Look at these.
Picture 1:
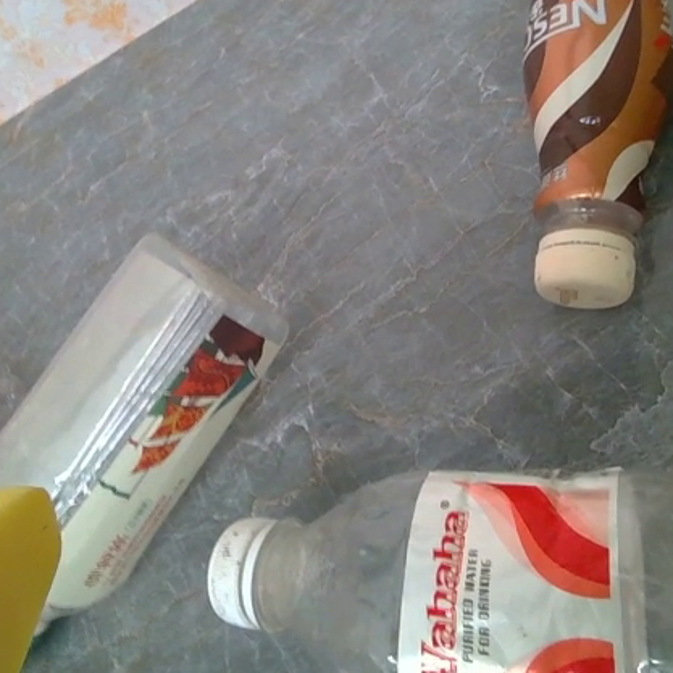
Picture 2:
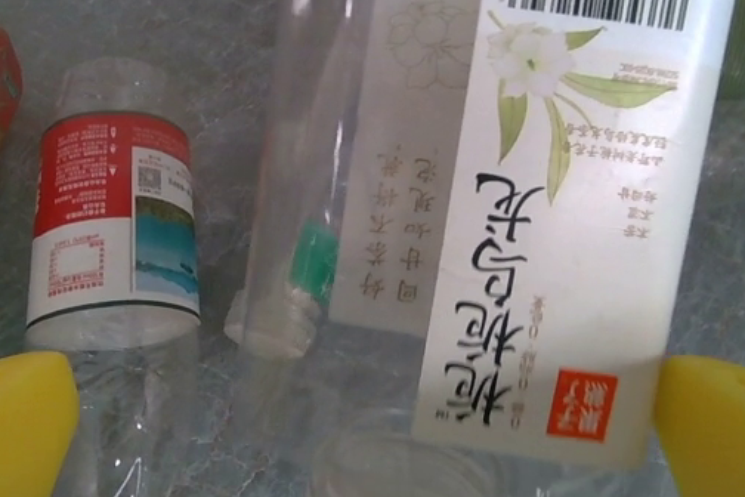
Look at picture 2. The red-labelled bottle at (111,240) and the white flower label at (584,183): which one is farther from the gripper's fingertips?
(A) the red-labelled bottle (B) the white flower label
(A)
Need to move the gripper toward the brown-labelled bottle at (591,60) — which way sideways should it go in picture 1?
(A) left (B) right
(B)
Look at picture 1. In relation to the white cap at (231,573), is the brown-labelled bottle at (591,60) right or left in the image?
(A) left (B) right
(B)
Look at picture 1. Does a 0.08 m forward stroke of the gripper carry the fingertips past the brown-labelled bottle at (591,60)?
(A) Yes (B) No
(B)
